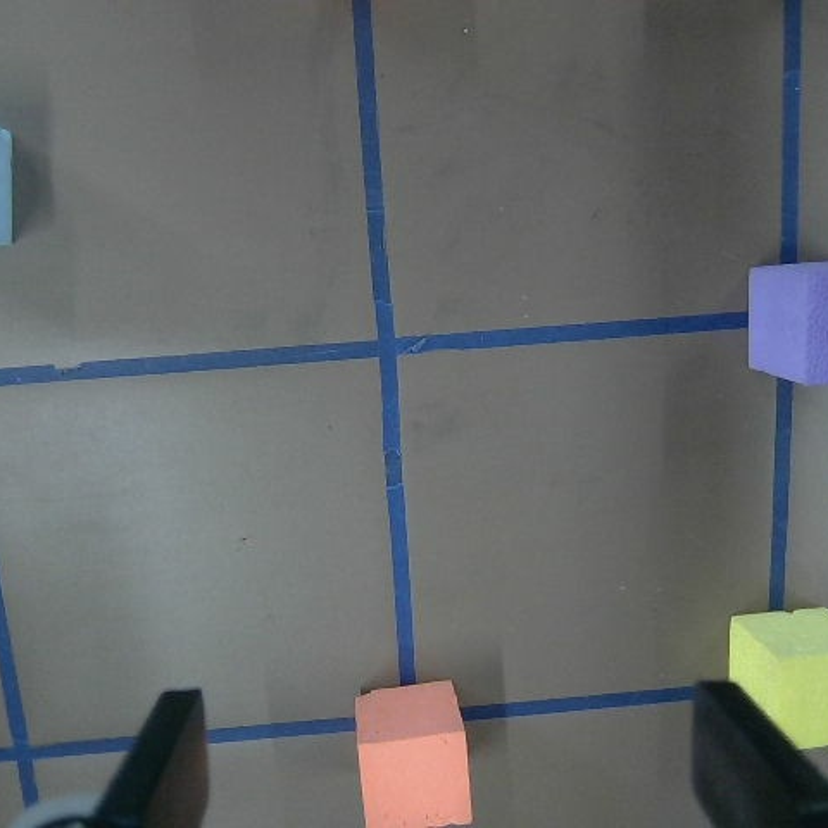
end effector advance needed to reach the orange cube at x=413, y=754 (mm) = 270
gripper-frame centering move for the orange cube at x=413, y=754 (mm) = right 3; down 163
